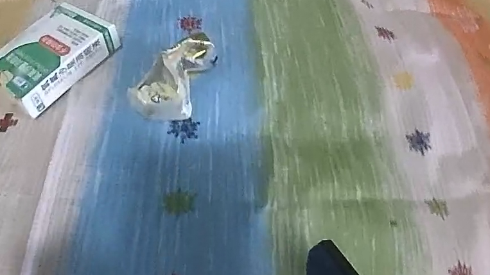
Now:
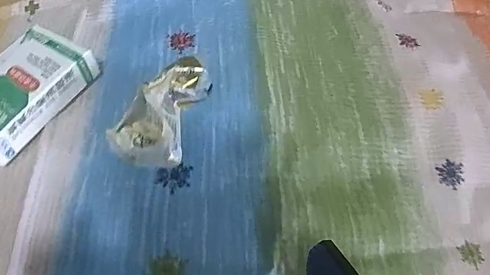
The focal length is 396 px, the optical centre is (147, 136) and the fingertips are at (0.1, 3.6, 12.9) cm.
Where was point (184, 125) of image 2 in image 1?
[193, 89]
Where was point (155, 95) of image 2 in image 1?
[171, 61]
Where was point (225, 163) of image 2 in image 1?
[226, 121]
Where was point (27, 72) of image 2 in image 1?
[58, 40]
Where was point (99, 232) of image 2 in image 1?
[120, 170]
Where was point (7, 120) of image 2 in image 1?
[41, 78]
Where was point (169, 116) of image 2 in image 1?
[181, 79]
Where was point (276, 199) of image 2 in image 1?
[269, 151]
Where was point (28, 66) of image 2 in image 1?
[59, 35]
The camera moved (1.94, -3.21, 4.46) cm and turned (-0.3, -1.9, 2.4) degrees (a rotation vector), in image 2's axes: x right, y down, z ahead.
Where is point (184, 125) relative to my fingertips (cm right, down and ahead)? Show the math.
Same point in image 1: (193, 89)
Lens distortion: small
Corrected for the turn = (193, 89) rotated by (0.3, 1.9, -2.4) degrees = (204, 85)
Shift in y = 85 - 125 = -40 px
Pixels from centre = 85 - 136 = -51 px
Depth = (focal length · move down - pixels from centre · move ahead) / shift = (396 · (-3.21) - (-51) · 4.46) / (-40) = (-1271.16 - (-227.46)) / (-40) = -1043.7 / (-40) = 26.1 cm
Right of the camera = (x - centre x) · depth / focal length = (184 - 147) · 26.1 / 396 = 2.4 cm
Down from the camera = (y - centre y) · depth / focal length = (125 - 136) · 26.1 / 396 = -0.7 cm
Offset = (right, down, depth) - fingertips = (2.4, -0.7, 26.1) - (0.1, 3.6, 12.9) = (2.3, -4.3, 13.2) cm
Would the fingertips close on that exact spot? no
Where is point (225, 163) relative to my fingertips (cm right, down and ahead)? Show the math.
Same point in image 1: (226, 121)
Lens distortion: small
Corrected for the turn = (226, 121) rotated by (0.3, 1.9, -2.4) degrees = (239, 115)
Shift in y = 115 - 163 = -48 px
Pixels from centre = 115 - 136 = -21 px
Depth = (focal length · move down - pixels from centre · move ahead) / shift = (396 · (-3.21) - (-21) · 4.46) / (-48) = (-1271.16 - (-93.66)) / (-48) = -1177.5 / (-48) = 24.5 cm
Right of the camera = (x - centre x) · depth / focal length = (225 - 147) · 24.5 / 396 = 4.8 cm
Down from the camera = (y - centre y) · depth / focal length = (163 - 136) · 24.5 / 396 = 1.7 cm
Offset = (right, down, depth) - fingertips = (4.8, 1.7, 24.5) - (0.1, 3.6, 12.9) = (4.7, -1.9, 11.6) cm
Would the fingertips close on that exact spot? no
